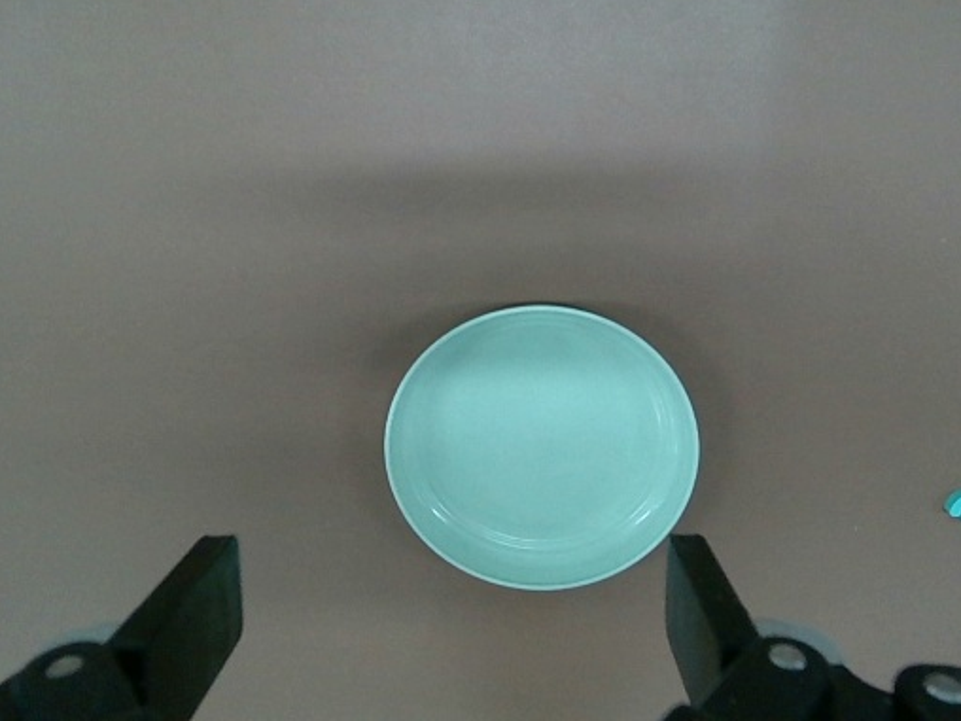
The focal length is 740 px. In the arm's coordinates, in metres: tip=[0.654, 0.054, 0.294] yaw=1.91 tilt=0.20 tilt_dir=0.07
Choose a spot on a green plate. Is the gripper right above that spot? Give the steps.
Green plate: at (543, 428)
Where the gripper would land: (508, 242)
Error right in the picture ≈ 0.021 m
Error up in the picture ≈ -0.122 m
Picture right, in the arm's axes = (cos(yaw), sin(yaw)) = (cos(1.91), sin(1.91)) = (-0.333, 0.943)
Picture up, in the arm's axes = (-sin(yaw), cos(yaw)) = (-0.943, -0.333)
Move = error right × picture right + error up × picture up = 0.021 × (-0.333, 0.943) + (-0.122) × (-0.943, -0.333) = (0.108, 0.060) m
New position = tip + move = (0.654, 0.054) + (0.108, 0.060) = (0.762, 0.114) m
Distance to move = √(0.108² + 0.060²) = 0.124 m
Lined up (within 0.02 m)? 0.124 ≥ 0.02, so no
